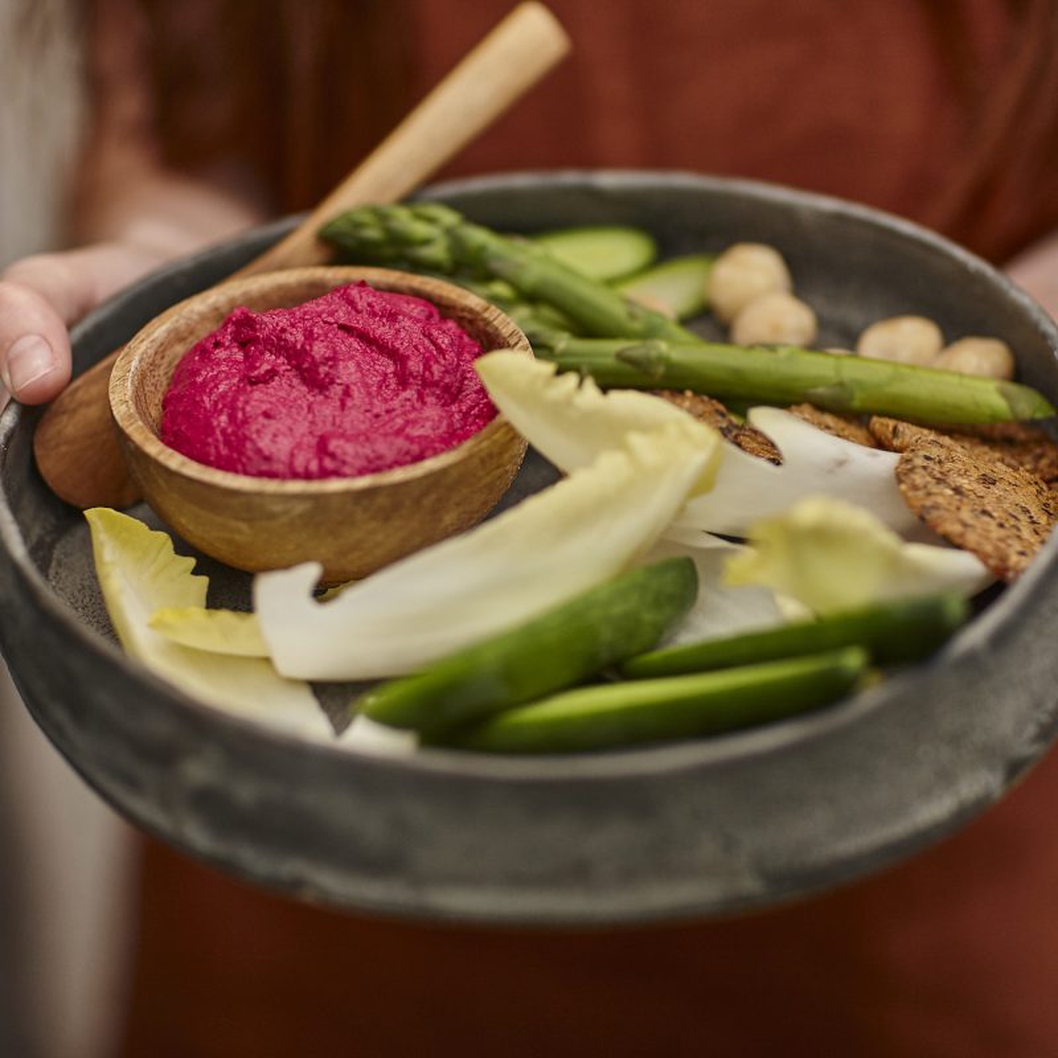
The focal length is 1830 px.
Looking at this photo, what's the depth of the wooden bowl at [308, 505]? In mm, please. around 405 mm
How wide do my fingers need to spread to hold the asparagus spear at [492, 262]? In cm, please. around 1.2 cm
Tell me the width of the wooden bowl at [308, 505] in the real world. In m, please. around 0.093 m
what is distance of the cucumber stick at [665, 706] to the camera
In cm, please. around 36.2 cm
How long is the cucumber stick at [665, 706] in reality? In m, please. around 0.087 m
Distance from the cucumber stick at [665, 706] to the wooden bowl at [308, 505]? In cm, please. around 9.6 cm
